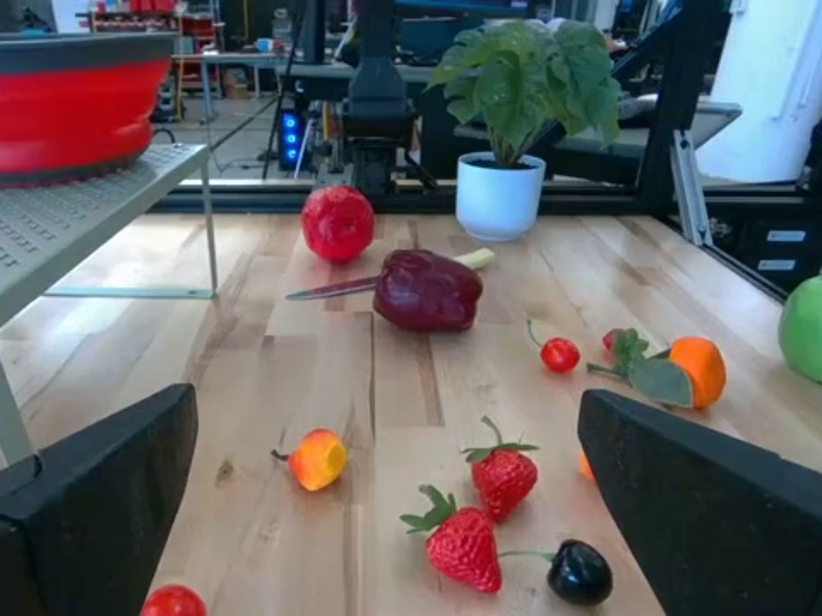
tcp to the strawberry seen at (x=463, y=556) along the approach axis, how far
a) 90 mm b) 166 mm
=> a
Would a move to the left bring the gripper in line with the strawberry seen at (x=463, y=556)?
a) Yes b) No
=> b
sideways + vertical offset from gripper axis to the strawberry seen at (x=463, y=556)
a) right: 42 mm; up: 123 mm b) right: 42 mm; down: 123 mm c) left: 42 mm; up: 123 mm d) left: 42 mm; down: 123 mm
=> b
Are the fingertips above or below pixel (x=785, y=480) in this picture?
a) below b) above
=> b
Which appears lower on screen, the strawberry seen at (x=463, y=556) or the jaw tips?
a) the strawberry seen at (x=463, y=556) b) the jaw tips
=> a
